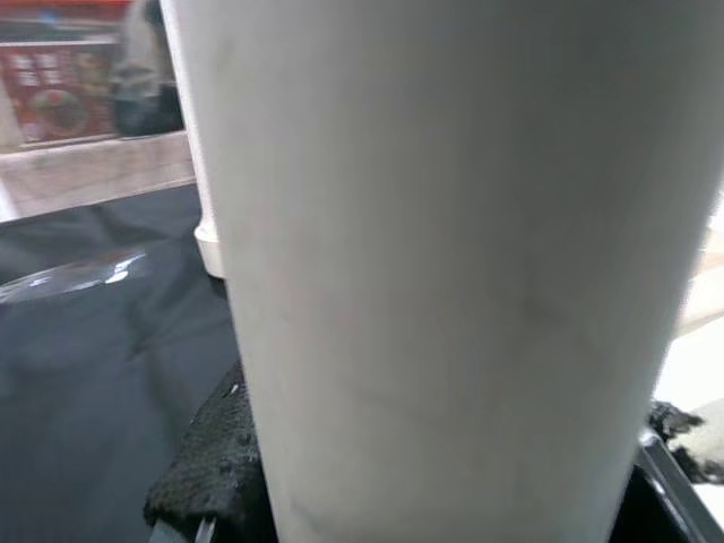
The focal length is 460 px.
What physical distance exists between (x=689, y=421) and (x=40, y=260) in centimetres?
49.6

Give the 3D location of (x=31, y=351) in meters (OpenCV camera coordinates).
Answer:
(-0.211, 0.053, 0.288)

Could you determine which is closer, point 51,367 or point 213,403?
point 213,403

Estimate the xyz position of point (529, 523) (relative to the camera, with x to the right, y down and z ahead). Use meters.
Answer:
(0.022, 0.034, 0.062)

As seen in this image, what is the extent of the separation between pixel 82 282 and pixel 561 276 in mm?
410

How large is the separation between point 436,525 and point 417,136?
0.166 ft

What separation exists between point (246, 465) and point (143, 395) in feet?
0.695

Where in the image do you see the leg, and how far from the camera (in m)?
(454, 227), 0.047 m

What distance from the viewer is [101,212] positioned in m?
0.545

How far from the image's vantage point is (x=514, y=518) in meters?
0.061

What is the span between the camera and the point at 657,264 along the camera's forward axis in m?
0.050

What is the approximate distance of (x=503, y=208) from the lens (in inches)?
1.84

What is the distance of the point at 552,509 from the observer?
61 millimetres

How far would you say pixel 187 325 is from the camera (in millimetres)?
305

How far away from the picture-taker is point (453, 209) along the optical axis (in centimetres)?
4.7

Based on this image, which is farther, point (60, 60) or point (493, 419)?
point (60, 60)

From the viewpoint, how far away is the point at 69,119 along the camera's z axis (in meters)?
0.941

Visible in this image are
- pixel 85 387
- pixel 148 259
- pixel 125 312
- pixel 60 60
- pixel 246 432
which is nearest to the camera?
pixel 246 432
